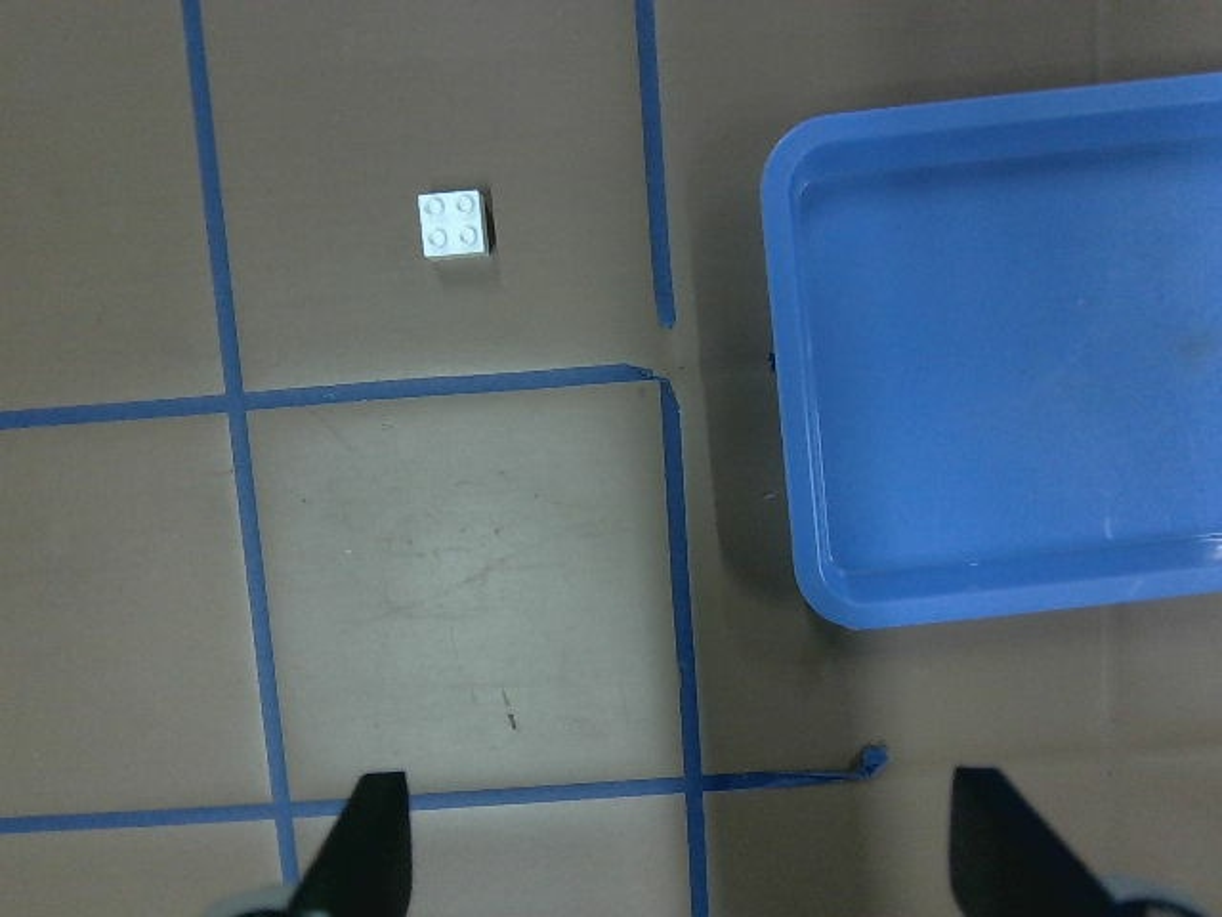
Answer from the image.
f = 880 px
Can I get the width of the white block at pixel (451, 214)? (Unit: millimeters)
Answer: 35 mm, roughly.
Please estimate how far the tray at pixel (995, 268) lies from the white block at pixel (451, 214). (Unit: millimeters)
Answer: Close to 294 mm.
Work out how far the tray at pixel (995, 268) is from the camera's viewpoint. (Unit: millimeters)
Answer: Looks like 479 mm.
